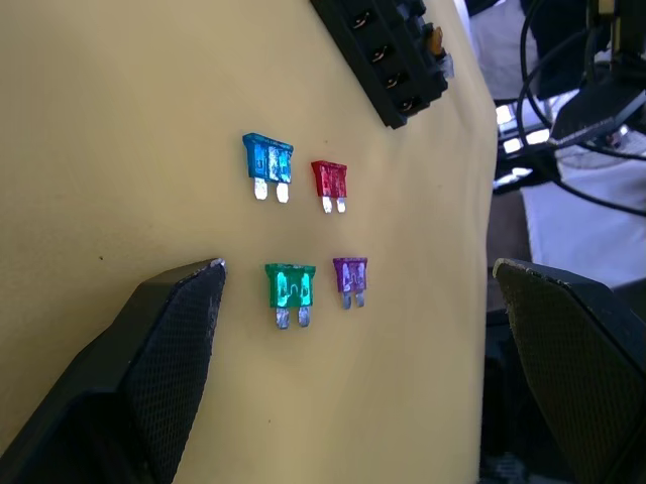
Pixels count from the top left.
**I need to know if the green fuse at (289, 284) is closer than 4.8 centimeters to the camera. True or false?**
False

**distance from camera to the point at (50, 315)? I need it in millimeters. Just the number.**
72

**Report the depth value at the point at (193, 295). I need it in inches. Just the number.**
3.0

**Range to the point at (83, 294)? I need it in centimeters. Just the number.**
7.6

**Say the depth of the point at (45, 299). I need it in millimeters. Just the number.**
71

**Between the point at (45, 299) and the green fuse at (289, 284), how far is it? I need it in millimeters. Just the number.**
62

